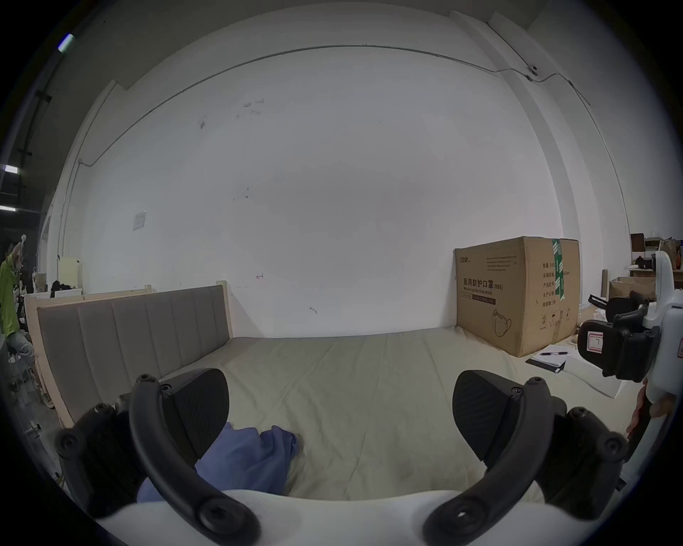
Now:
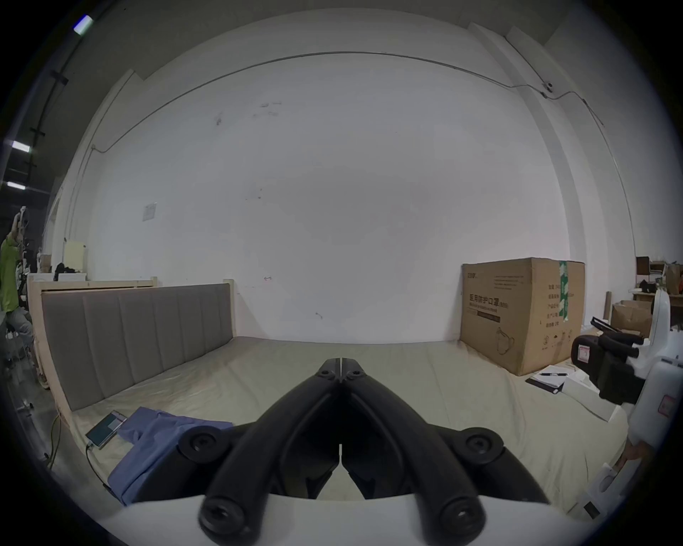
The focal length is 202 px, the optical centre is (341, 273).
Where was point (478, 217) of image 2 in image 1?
[467, 201]
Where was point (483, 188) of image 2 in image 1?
[470, 172]
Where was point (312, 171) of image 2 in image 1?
[297, 167]
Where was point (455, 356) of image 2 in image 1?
[453, 342]
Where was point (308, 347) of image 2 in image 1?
[305, 343]
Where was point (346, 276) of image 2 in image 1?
[337, 269]
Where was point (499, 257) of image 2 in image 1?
[491, 240]
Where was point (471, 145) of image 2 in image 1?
[455, 130]
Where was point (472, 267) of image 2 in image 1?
[464, 251]
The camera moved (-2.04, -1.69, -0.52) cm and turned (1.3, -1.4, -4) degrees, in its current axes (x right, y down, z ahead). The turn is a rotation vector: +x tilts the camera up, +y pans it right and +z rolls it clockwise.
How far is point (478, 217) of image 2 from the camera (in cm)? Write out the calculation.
In image 1: (467, 201)
Lens distortion: too large to triangulate
Depth by eye ≈ 117.5 cm
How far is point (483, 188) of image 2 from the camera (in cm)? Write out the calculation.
In image 1: (470, 172)
Lens distortion: too large to triangulate
Depth by eye ≈ 117.0 cm
